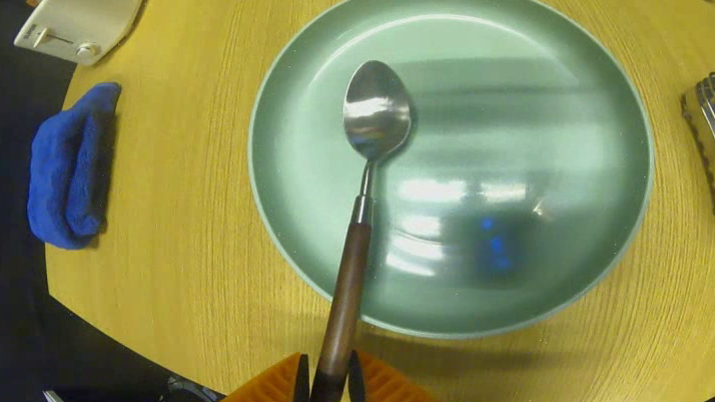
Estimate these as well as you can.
From where the picture was taken, the spoon at pixel (x=365, y=206) is about 15.1 centimetres away.
The actual distance between the round pale green plate at pixel (x=535, y=104) and the folded blue cloth at pixel (x=72, y=166) is close to 36.3 centimetres.
From the camera's viewpoint, the farther of the round pale green plate at pixel (x=535, y=104) and the folded blue cloth at pixel (x=72, y=166) is the folded blue cloth.
In this image, pixel (x=95, y=284) is behind pixel (x=44, y=223) by roughly 4.2 centimetres.
The camera sees pixel (x=476, y=41) at a depth of 15.2 centimetres.
Seen from the camera, pixel (x=303, y=36) lies at a depth of 16.0 centimetres.
Between pixel (x=74, y=163) and pixel (x=97, y=300), the one that comes first in depth is pixel (x=74, y=163).
